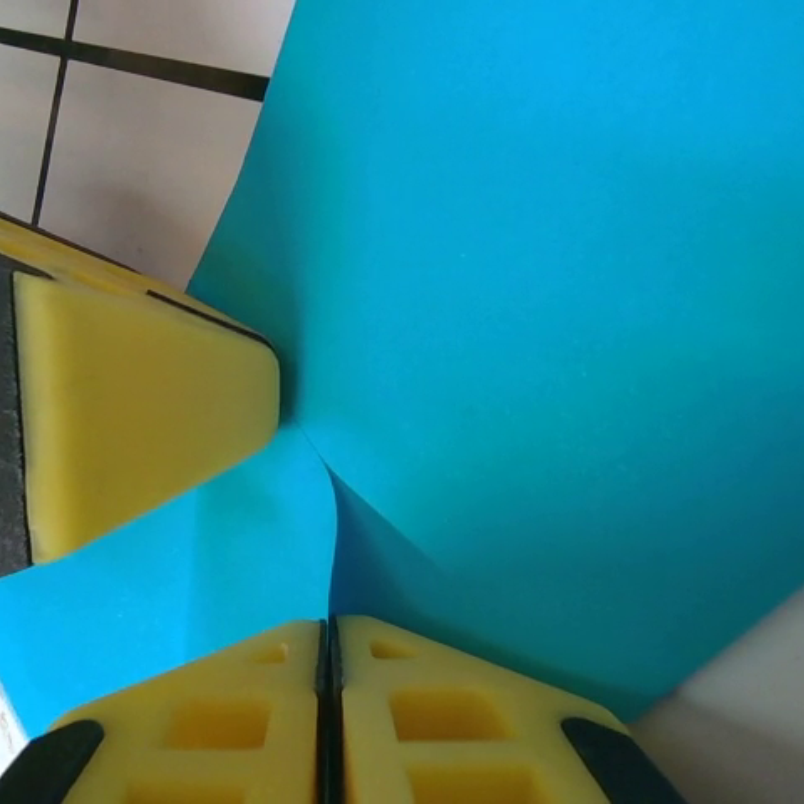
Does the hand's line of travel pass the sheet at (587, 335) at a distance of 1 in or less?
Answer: no
